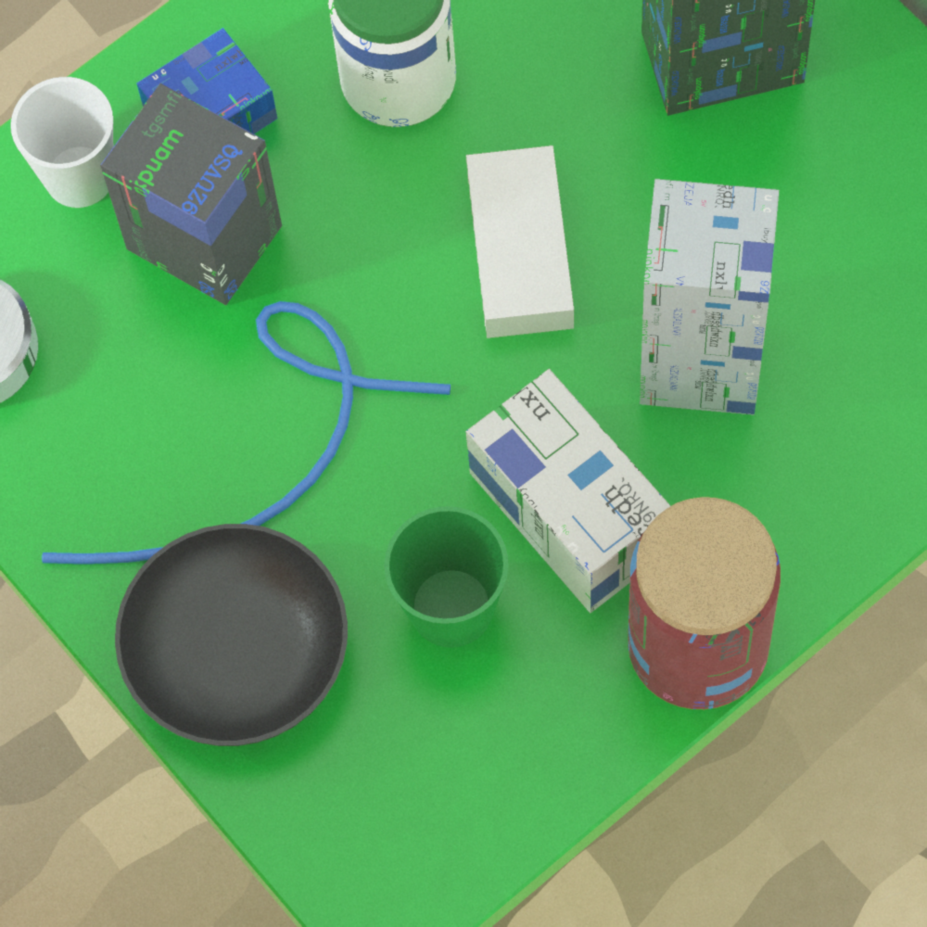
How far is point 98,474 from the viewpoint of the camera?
6.763ft

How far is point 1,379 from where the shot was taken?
6.735ft

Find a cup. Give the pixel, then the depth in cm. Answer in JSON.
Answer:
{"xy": [66, 138], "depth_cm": 213.2}

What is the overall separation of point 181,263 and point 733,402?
1.194ft

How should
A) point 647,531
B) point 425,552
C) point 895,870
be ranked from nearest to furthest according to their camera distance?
1. point 647,531
2. point 425,552
3. point 895,870

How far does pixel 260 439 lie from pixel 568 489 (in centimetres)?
21.9

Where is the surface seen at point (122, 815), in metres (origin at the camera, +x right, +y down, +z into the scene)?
(-0.281, 0.290, 2.674)

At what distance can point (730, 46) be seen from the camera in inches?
81.52

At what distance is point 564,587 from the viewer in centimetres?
202.2

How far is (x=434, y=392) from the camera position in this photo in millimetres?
2069

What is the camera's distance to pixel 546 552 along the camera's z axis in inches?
79.12

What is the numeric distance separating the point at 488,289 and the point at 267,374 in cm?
15.3

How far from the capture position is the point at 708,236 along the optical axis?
1899 mm

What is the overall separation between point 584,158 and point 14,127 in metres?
0.371

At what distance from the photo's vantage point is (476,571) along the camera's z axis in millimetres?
2014

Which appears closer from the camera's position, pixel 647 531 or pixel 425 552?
pixel 647 531

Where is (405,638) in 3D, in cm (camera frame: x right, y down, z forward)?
(-3.6, 10.8, 201.4)

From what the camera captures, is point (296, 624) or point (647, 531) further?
point (296, 624)
